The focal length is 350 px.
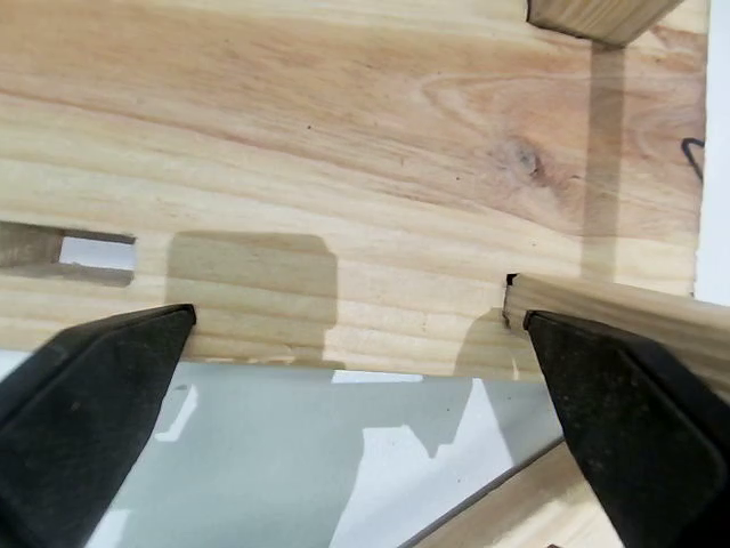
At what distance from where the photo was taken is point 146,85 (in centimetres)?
9.7

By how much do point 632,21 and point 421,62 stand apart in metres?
0.073

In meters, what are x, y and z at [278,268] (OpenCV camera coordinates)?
(-0.026, -0.008, 0.105)

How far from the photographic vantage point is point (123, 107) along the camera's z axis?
3.80 inches

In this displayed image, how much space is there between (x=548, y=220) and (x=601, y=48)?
0.067 meters

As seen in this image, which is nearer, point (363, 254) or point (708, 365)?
point (708, 365)

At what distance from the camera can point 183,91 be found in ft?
0.326

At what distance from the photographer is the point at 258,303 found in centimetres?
10.5

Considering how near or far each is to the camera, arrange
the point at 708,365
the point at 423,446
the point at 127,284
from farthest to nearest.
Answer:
1. the point at 423,446
2. the point at 127,284
3. the point at 708,365

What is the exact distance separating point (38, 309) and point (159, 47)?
80 millimetres

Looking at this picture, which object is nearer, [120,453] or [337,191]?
[120,453]

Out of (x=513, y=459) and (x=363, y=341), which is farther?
(x=513, y=459)

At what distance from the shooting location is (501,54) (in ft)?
0.386

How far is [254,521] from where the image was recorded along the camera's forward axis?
0.122m

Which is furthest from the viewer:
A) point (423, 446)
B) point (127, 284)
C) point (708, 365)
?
point (423, 446)

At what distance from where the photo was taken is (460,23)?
115 mm

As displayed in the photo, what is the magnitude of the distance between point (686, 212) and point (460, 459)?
0.427 ft

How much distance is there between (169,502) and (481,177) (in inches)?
6.02

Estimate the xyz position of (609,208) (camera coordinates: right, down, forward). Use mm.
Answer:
(90, -31, 127)

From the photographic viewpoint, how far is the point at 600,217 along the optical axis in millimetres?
126

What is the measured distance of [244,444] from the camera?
0.122 meters

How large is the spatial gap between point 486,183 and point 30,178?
0.443 ft

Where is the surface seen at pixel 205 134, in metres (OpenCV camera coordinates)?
(-0.046, -0.046, 0.101)
